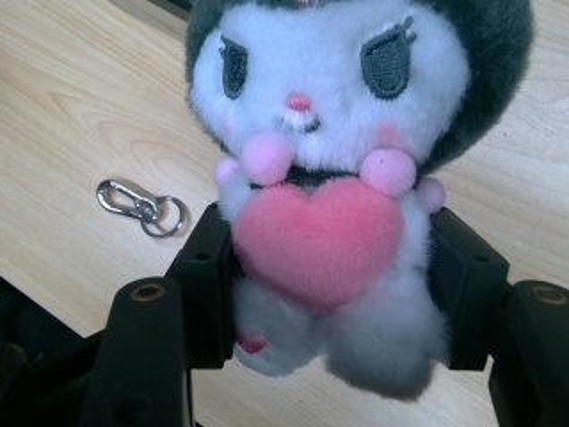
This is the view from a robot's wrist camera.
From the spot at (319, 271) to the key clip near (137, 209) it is 225 mm.
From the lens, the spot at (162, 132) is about 267 mm away.
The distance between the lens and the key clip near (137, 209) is 266 mm.
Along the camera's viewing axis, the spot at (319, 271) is 69 mm out.
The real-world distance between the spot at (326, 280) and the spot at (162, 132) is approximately 228 mm.
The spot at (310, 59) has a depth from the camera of 69 mm.
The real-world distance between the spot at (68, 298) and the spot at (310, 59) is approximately 281 mm.
